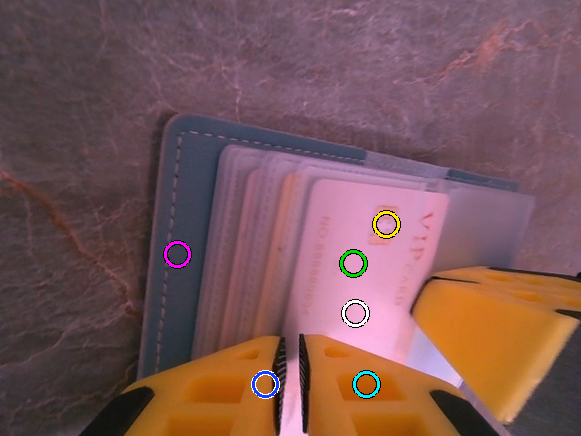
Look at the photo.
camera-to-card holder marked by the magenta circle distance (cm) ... 8.1
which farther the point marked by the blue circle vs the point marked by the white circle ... point marked by the white circle
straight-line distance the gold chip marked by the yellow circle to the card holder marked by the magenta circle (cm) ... 5.7
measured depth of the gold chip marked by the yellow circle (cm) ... 10.0
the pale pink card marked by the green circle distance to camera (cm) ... 9.8
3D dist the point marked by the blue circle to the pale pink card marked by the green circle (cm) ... 4.3
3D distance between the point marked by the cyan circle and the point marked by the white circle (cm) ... 3.4
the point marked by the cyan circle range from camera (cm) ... 7.0
